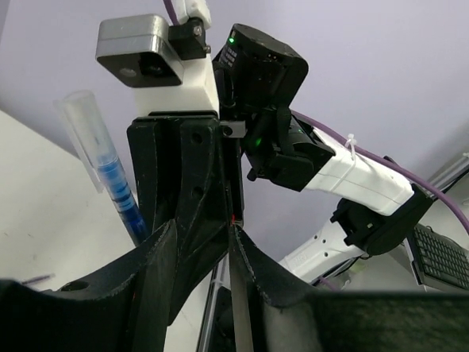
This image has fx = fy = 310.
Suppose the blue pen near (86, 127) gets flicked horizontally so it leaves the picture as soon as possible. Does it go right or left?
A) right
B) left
B
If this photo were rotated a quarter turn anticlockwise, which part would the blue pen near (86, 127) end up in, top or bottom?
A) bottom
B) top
A
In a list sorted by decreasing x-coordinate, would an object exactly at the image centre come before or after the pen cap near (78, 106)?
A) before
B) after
A
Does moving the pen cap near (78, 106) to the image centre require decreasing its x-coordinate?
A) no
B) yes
A
